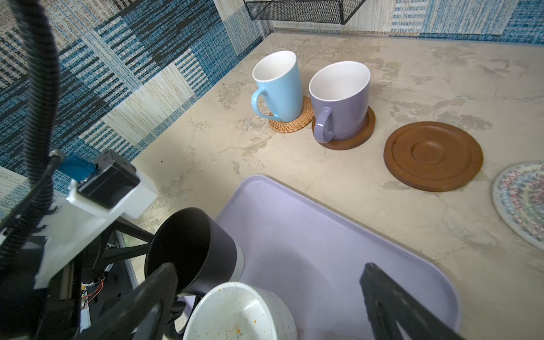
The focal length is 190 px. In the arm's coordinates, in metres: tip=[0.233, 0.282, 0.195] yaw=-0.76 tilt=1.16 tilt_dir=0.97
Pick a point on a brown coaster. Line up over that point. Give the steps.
Brown coaster: pixel (433, 156)
Where the gripper would land: (316, 306)
Gap right in the picture ≈ 0.190 m
Gap up in the picture ≈ 0.157 m
Picture right, in the arm's axes = (cos(yaw), sin(yaw)) = (cos(-0.76), sin(-0.76)) = (0.725, -0.689)
Picture up, in the arm's axes = (-sin(yaw), cos(yaw)) = (0.689, 0.725)
Move = gap right · picture right + gap up · picture up = 0.190 · (0.725, -0.689) + 0.157 · (0.689, 0.725) = (0.246, -0.017) m
New position = tip + move = (0.233, 0.282) + (0.246, -0.017) = (0.479, 0.265) m
Distance to move = √(0.246² + (-0.017)²) = 0.247 m
Already lined up (within 0.02 m)? 0.247 ≥ 0.02, so no
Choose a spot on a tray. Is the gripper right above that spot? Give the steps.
Tray: pixel (306, 249)
Where the gripper would land: (316, 306)
Gap right in the picture ≈ -0.003 m
Gap up in the picture ≈ 0.060 m
Picture right, in the arm's axes = (cos(yaw), sin(yaw)) = (cos(-0.76), sin(-0.76)) = (0.725, -0.689)
Picture up, in the arm's axes = (-sin(yaw), cos(yaw)) = (0.689, 0.725)
Move = gap right · picture right + gap up · picture up = -0.003 · (0.725, -0.689) + 0.060 · (0.689, 0.725) = (0.039, 0.046) m
New position = tip + move = (0.233, 0.282) + (0.039, 0.046) = (0.272, 0.328) m
Distance to move = √(0.039² + 0.046²) = 0.060 m
Lined up (within 0.02 m)? 0.060 ≥ 0.02, so no
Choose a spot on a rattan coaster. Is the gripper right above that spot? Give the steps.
Rattan coaster: pixel (291, 126)
Where the gripper would land: (316, 306)
Gap right in the picture ≈ -0.003 m
Gap up in the picture ≈ 0.288 m
Picture right, in the arm's axes = (cos(yaw), sin(yaw)) = (cos(-0.76), sin(-0.76)) = (0.725, -0.689)
Picture up, in the arm's axes = (-sin(yaw), cos(yaw)) = (0.689, 0.725)
Move = gap right · picture right + gap up · picture up = -0.003 · (0.725, -0.689) + 0.288 · (0.689, 0.725) = (0.196, 0.211) m
New position = tip + move = (0.233, 0.282) + (0.196, 0.211) = (0.429, 0.493) m
Distance to move = √(0.196² + 0.211²) = 0.288 m
Lined up (within 0.02 m)? 0.288 ≥ 0.02, so no
